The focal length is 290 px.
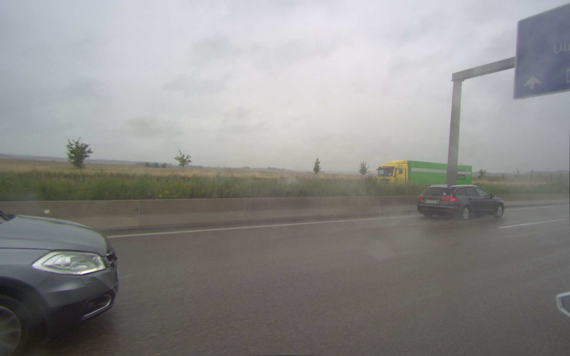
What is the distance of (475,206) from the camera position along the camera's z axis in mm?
12708

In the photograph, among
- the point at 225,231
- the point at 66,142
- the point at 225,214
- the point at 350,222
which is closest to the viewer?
the point at 225,231

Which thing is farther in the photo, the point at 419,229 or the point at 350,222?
the point at 419,229

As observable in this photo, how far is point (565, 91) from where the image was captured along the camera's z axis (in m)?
14.2

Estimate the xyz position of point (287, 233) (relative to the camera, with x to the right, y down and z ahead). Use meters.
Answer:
(0.00, 1.38, 7.96)

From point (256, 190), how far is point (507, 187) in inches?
830

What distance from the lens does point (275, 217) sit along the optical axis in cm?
1126

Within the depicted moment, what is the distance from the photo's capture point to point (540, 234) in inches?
329

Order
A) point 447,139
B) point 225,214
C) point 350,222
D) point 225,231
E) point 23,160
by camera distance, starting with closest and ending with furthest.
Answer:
point 225,231
point 350,222
point 225,214
point 447,139
point 23,160

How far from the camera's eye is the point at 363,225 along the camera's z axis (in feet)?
30.3

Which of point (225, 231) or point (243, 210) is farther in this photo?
point (243, 210)

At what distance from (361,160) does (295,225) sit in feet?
139

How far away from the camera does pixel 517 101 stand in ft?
51.2

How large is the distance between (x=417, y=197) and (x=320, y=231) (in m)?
4.99

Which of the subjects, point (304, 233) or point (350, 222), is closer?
point (304, 233)

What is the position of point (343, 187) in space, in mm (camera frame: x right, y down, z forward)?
(2634, 313, 13720)

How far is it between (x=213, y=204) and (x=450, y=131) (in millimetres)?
16182

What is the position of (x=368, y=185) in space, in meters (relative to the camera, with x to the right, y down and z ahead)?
(4.09, 0.26, 14.75)

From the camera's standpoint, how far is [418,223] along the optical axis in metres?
10.5

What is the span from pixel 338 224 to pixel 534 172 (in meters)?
13.1

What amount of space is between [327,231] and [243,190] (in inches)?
164

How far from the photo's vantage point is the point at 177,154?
34.3 metres

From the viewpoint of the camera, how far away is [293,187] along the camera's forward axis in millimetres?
12416
